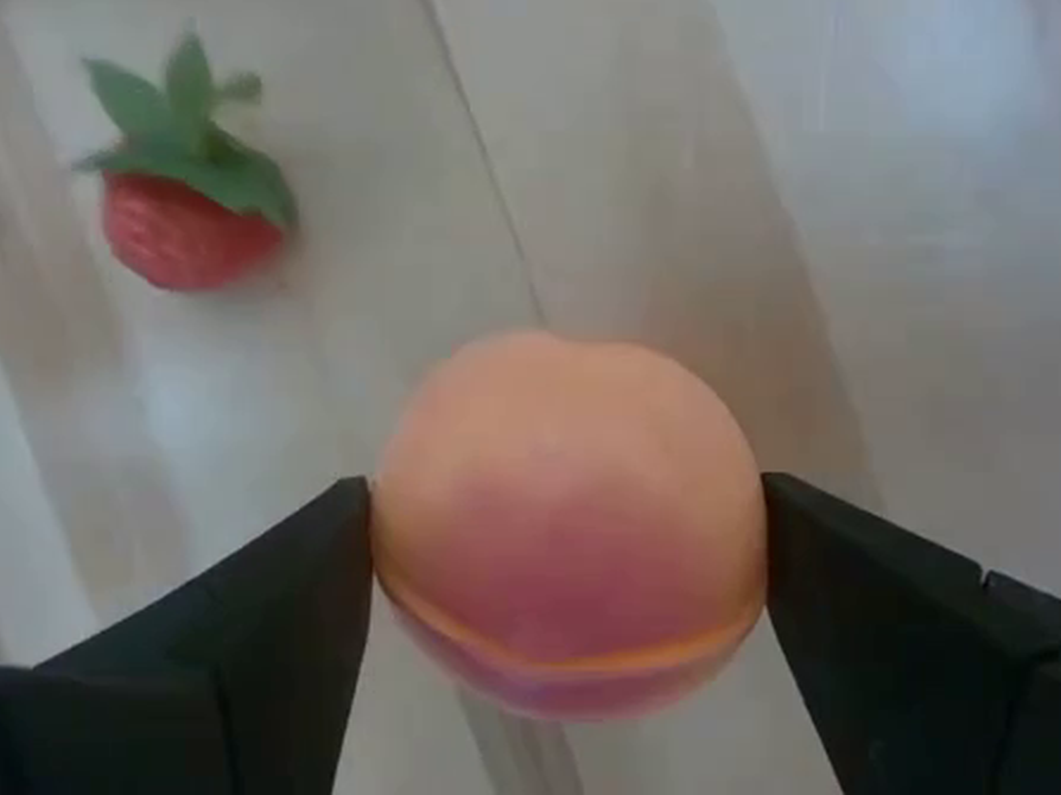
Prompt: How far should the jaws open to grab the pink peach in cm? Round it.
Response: 5 centimeters

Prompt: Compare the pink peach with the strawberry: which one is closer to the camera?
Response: The pink peach

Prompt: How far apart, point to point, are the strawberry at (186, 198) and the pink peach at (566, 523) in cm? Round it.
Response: 9 centimeters

